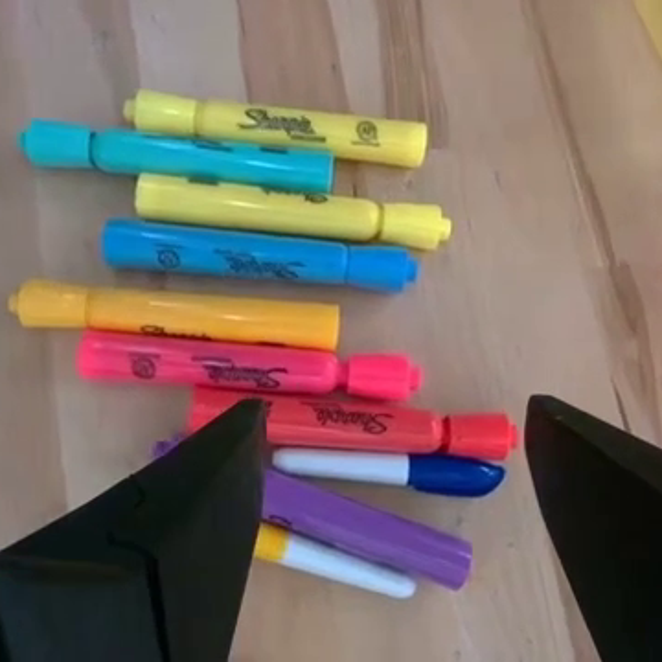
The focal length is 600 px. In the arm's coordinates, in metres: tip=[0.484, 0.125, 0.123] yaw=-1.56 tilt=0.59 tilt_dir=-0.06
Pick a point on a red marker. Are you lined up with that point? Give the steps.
Red marker: pixel (355, 423)
Where the gripper would land: (366, 450)
Error right in the image: about -0.004 m
Error up in the image: about 0.009 m
Image right, in the arm's axes = (cos(yaw), sin(yaw)) = (cos(-1.56), sin(-1.56)) = (0.011, -1.000)
Image up, in the arm's axes = (-sin(yaw), cos(yaw)) = (1.000, 0.011)
Move = error right * image right + error up * image up = -0.004 * (0.011, -1.000) + 0.009 * (1.000, 0.011) = (0.009, 0.004) m
Target = tip + move = (0.484, 0.125) + (0.009, 0.004) = (0.493, 0.129) m
Distance to move = sqrt(0.009^2 + 0.004^2) = 0.010 m
Lined up (within 0.02 m)? 0.010 < 0.02, so yes
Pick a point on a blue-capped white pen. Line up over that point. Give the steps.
Blue-capped white pen: pixel (392, 473)
Where the gripper would land: (366, 450)
Error right in the image: about 0.010 m
Error up in the image: about -0.008 m
Image right, in the arm's axes = (cos(yaw), sin(yaw)) = (cos(-1.56), sin(-1.56)) = (0.011, -1.000)
Image up, in the arm's axes = (-sin(yaw), cos(yaw)) = (1.000, 0.011)
Move = error right * image right + error up * image up = 0.010 * (0.011, -1.000) + (-0.008) * (1.000, 0.011) = (-0.008, -0.010) m
Target = tip + move = (0.484, 0.125) + (-0.008, -0.010) = (0.476, 0.115) m
Distance to move = sqrt((-0.008)^2 + (-0.010)^2) = 0.013 m
Lined up before moving (within 0.02 m)? 0.013 < 0.02, so yes
